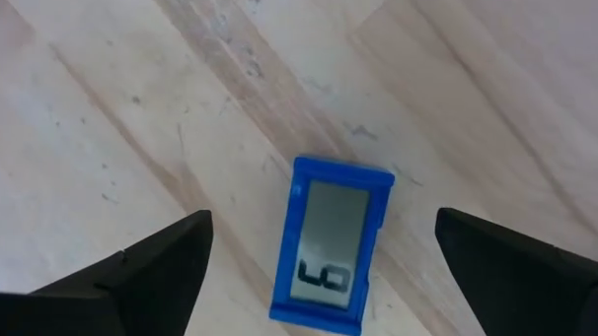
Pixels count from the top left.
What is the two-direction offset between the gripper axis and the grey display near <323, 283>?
Right: 1 millimetre and down: 26 millimetres
